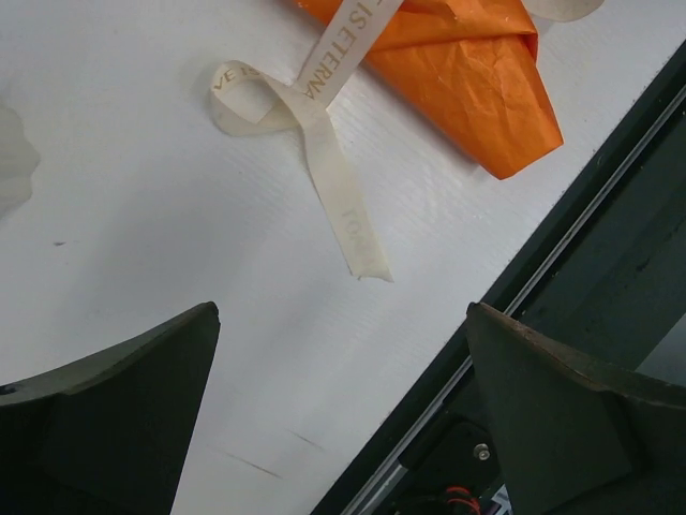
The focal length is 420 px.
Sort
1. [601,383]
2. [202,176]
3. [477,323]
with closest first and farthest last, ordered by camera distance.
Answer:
[601,383] < [477,323] < [202,176]

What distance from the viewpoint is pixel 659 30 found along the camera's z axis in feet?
0.969

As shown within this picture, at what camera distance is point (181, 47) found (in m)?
0.246

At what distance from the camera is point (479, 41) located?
0.764ft

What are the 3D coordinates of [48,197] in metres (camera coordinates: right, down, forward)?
(-0.182, -0.041, 0.257)

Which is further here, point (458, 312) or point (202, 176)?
point (458, 312)

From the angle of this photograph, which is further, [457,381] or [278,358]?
[457,381]

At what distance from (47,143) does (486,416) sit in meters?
0.374

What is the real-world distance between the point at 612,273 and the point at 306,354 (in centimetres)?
25.4

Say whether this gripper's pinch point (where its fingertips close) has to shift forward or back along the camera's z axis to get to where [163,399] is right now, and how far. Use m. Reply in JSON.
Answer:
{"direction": "back", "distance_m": 0.045}

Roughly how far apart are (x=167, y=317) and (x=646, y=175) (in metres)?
0.373

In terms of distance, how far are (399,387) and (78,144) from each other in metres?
0.281

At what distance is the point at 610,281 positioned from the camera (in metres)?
0.339

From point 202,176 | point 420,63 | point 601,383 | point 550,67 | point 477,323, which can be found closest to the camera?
point 601,383

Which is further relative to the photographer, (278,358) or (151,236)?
(278,358)

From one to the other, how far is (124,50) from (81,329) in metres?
0.180

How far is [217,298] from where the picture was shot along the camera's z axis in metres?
0.291

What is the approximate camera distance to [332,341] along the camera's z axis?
0.316 meters

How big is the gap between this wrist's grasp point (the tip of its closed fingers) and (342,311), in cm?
16.2

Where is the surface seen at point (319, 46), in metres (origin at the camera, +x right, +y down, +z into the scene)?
(-0.014, -0.127, 0.245)

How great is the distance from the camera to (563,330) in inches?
13.56

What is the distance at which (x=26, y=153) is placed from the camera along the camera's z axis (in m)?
0.243

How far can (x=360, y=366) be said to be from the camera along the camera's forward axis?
32.6 cm

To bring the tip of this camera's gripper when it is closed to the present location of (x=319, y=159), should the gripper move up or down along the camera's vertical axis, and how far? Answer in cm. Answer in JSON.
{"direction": "up", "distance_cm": 8.6}

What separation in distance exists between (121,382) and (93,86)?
228 millimetres

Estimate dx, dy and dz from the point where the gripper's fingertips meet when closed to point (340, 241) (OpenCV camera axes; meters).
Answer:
(-0.001, -0.033, 0.146)

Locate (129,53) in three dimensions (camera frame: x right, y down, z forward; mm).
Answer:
(-125, -123, 243)
